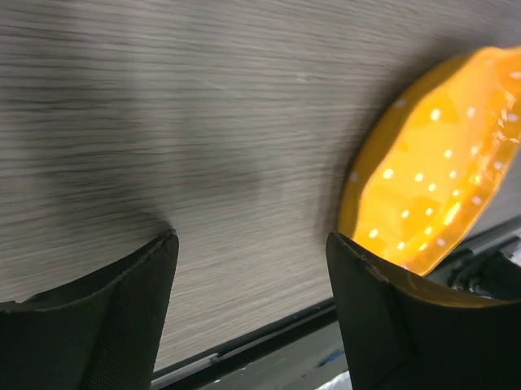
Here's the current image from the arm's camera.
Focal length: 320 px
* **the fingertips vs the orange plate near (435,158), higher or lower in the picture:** lower
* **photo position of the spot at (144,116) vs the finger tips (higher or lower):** higher
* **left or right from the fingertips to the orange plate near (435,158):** right
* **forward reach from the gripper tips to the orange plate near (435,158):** 8.6 centimetres
